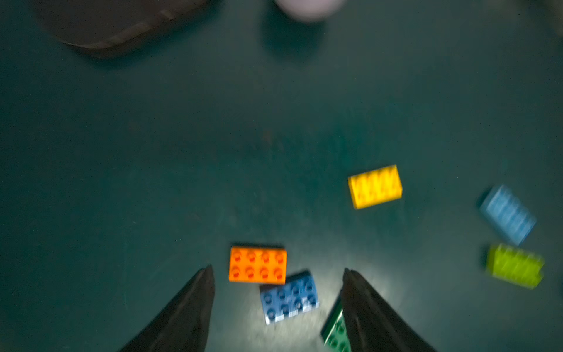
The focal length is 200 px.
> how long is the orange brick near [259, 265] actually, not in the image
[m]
0.065
